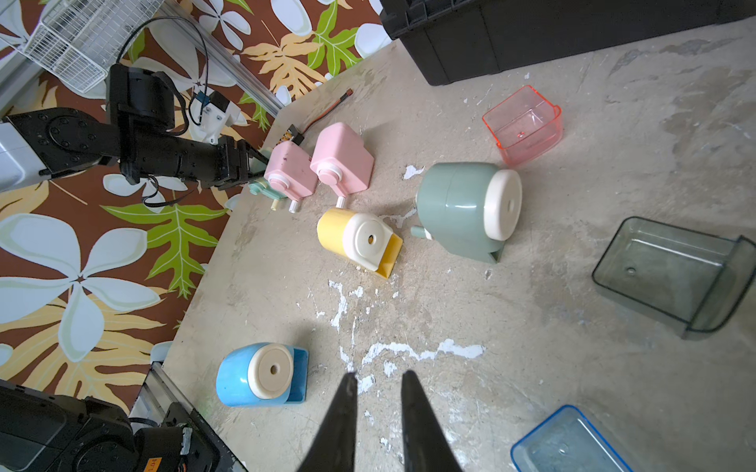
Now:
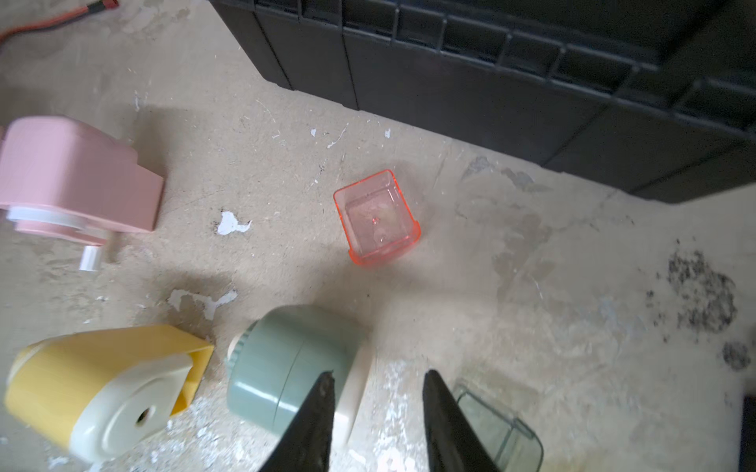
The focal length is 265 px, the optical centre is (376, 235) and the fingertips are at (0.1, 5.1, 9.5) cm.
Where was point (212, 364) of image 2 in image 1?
[401, 253]
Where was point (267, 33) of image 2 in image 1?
[435, 45]
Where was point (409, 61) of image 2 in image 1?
out of view
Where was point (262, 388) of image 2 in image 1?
[434, 199]
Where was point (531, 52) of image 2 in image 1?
out of view
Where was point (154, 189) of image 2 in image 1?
[370, 163]
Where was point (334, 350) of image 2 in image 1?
[479, 167]
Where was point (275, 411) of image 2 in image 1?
[444, 210]
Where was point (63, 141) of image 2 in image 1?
[339, 130]
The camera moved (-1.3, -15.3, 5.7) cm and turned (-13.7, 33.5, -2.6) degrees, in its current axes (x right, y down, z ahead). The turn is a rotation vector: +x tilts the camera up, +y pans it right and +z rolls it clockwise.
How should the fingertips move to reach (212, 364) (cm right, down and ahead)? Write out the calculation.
Same point in image 1: (401, 253)
Lens distortion: small
Corrected for the turn = (401, 253) rotated by (13.7, -33.5, 2.6) degrees = (233, 183)
Disparity in y = 183 - 364 = -181 px
Pixels from centre = 183 - 235 = -52 px
Depth = (focal length * move down - pixels from centre * move ahead) / disparity = (265 * (-15.3) - (-52) * 5.7) / (-181) = (-4054.5 - (-296.4)) / (-181) = -3758.1 / (-181) = 20.8 cm
Right of the camera ≈ -12.9 cm
Down from the camera ≈ 9.4 cm
Offset = (right, down, depth) - fingertips = (-12.9, 9.4, 20.8) - (0.1, 5.1, 9.5) = (-13.0, 4.3, 11.3) cm
Between the fingers? no
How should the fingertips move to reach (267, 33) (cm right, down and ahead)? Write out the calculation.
Same point in image 1: (435, 45)
Lens distortion: small, but non-square pixels can throw off triangulation
Depth ≈ 19.7 cm
Right of the camera ≈ -8.1 cm
Down from the camera ≈ -14.0 cm
Offset = (right, down, depth) - fingertips = (-8.1, -14.0, 19.7) - (0.1, 5.1, 9.5) = (-8.2, -19.1, 10.2) cm
Between the fingers? no
